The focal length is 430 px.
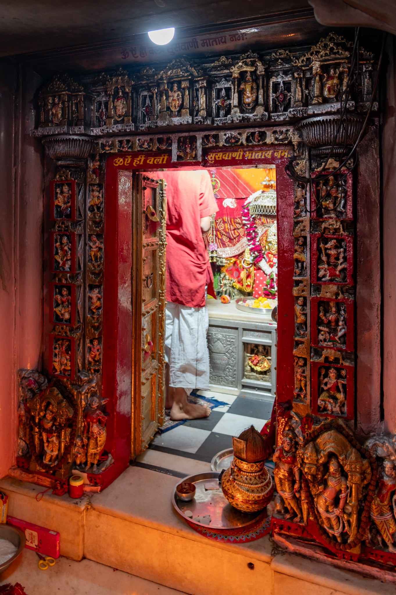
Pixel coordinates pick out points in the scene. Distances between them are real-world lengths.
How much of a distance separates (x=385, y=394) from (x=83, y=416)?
2306mm

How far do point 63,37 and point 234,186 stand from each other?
4.34m

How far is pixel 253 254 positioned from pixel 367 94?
452 centimetres

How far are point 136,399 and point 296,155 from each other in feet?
8.34

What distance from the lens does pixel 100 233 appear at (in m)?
3.51

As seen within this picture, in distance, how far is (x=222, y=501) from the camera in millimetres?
3465

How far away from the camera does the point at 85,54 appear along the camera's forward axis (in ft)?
10.7

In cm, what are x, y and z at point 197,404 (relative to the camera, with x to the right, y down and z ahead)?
(0, 135, 539)

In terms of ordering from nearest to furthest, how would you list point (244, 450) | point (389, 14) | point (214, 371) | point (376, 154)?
point (389, 14) → point (376, 154) → point (244, 450) → point (214, 371)

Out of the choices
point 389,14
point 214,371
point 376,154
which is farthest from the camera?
point 214,371

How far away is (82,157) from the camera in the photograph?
3432mm

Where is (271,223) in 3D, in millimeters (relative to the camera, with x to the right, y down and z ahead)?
(1200, -1198, 6953)

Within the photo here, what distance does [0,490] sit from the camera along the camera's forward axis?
3557 mm

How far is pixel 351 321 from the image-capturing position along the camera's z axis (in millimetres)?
2750

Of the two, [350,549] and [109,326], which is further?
[109,326]

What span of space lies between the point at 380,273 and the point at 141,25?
2217 mm

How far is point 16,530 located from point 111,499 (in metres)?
0.75

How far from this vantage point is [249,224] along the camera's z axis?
278 inches

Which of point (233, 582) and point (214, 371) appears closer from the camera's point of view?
point (233, 582)

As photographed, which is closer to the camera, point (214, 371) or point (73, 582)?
point (73, 582)

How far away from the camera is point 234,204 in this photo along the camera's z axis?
23.4 ft

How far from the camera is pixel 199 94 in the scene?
10.0ft

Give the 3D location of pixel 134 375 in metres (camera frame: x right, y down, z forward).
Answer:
(-0.59, 0.73, 3.98)
